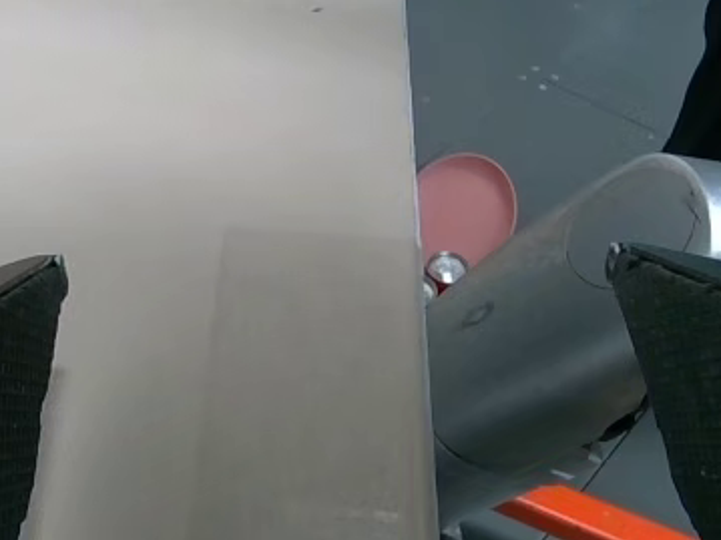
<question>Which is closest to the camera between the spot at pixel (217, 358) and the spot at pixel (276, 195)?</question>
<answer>Closer: the spot at pixel (217, 358)</answer>
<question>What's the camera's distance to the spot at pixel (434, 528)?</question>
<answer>Around 0.107 m.</answer>
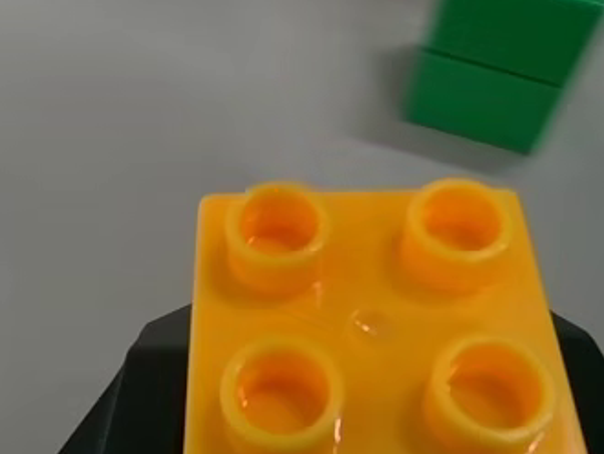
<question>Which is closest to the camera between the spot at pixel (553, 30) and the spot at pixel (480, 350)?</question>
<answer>Closer: the spot at pixel (480, 350)</answer>
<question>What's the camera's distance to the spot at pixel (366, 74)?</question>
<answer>Around 0.178 m.</answer>
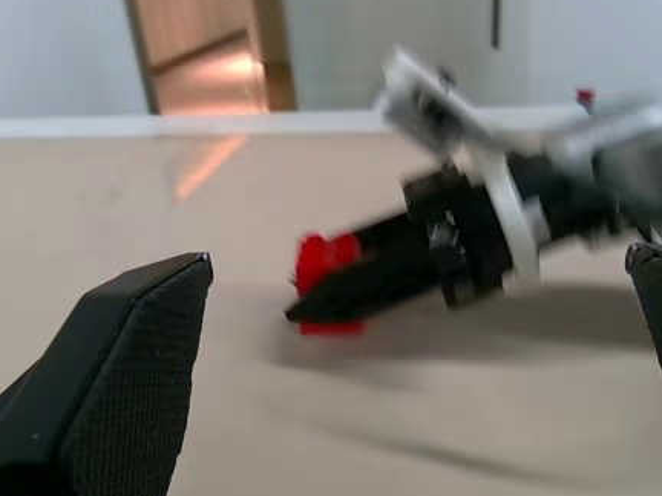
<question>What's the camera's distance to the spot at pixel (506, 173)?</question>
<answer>Around 0.258 m.</answer>
